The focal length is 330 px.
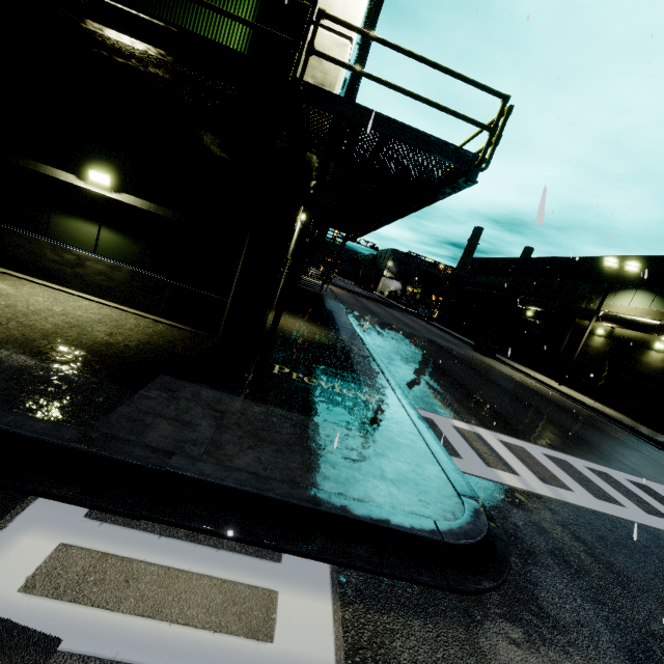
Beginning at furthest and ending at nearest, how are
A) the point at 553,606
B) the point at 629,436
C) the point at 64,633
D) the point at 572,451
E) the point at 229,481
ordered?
the point at 629,436 > the point at 572,451 > the point at 553,606 > the point at 229,481 > the point at 64,633

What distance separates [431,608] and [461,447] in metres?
4.75

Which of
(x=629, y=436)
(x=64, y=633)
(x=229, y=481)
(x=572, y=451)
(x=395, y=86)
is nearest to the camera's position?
(x=64, y=633)

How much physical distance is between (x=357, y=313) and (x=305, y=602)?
2521 cm

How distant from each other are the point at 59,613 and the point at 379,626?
2.52 m

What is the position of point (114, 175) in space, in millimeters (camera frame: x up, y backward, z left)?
(3695, -7855, 5143)

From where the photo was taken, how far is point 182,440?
411 centimetres

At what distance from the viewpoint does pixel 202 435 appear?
171 inches

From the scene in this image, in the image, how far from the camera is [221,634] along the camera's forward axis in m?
2.53

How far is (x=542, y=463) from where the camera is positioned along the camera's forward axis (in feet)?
28.0

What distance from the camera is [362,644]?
280 cm

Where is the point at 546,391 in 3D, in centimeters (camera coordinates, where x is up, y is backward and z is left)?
(-391, -2173, -1403)

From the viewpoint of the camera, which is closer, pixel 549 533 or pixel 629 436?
pixel 549 533

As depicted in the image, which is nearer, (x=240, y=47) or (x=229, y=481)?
(x=229, y=481)

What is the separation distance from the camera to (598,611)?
4125 millimetres

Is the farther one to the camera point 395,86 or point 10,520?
point 395,86

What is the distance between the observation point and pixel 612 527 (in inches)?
253

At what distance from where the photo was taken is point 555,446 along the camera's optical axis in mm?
10375

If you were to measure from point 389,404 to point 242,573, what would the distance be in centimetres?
549

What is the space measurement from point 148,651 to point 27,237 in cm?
949

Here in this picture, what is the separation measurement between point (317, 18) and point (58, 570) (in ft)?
22.6

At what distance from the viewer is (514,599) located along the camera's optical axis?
3.85m

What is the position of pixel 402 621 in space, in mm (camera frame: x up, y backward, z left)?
(-2721, -3115, -657)
